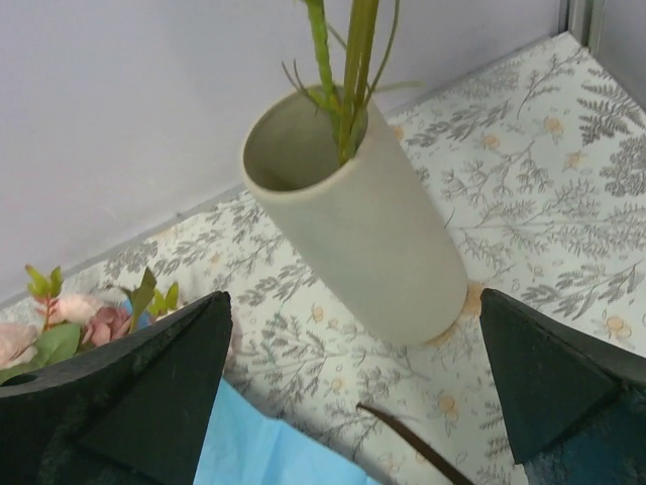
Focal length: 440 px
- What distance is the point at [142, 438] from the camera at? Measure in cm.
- about 9.1 cm
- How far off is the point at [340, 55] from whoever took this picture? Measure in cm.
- about 42.4 cm
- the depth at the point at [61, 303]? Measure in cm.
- about 46.6 cm
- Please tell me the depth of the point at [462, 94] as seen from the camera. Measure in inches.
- about 17.8 in
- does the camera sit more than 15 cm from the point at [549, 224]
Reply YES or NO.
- YES
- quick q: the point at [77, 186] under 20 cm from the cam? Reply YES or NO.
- NO
